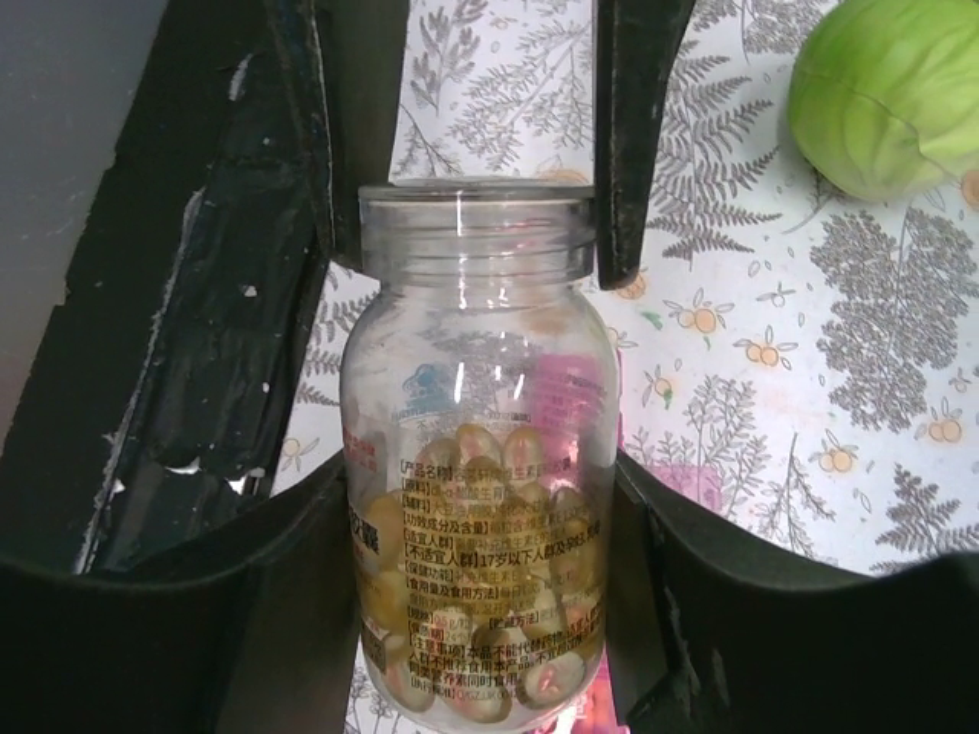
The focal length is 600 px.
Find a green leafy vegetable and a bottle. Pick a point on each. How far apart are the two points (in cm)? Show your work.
Green leafy vegetable: pixel (884, 75), depth ≈ 25.1 cm
Bottle: pixel (481, 370), depth ≈ 9.0 cm
Difference in the image plane ≈ 21.0 cm
Depth difference = 25.1 - 9.0 = 16.1 cm
Total distance = √(difference in the image plane² + depth difference²) = √(21.0² + 16.1²) = 26.5 cm
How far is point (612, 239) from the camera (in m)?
0.092
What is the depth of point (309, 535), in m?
0.090
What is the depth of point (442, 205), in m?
0.083
